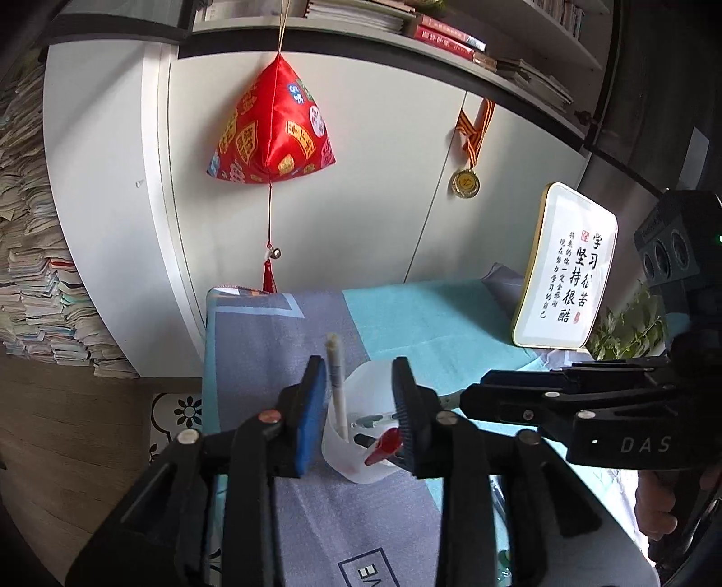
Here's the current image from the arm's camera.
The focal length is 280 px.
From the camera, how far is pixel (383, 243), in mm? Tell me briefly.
Maybe 606 mm.
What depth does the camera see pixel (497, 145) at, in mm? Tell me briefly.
Estimated at 494 mm.
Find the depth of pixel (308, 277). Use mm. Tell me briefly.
Roughly 614 mm from the viewpoint.
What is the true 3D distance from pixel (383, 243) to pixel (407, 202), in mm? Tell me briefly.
I'd say 108 mm.
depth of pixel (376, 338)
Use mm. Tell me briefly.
I'd estimate 325 mm.
